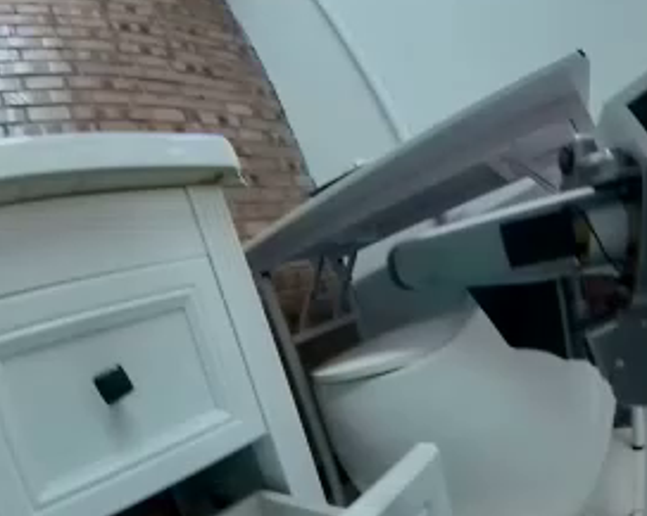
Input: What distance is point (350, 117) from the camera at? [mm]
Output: 1333 mm
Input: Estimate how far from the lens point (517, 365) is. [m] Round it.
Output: 0.54 m
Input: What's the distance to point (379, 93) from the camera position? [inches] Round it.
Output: 50 in
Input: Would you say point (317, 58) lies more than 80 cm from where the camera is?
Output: Yes
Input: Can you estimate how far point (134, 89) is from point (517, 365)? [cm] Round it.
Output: 121 cm
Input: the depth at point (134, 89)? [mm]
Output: 1010 mm
